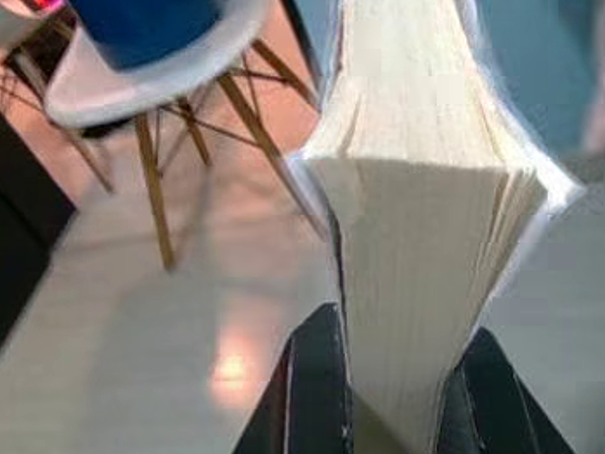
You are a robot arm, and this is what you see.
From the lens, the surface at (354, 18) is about 9.4 cm away.
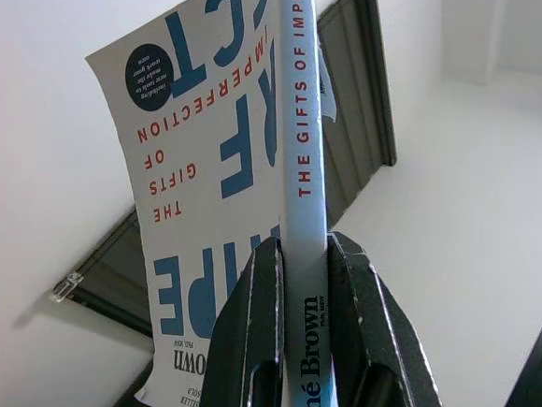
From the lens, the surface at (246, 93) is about 15.1 cm away.
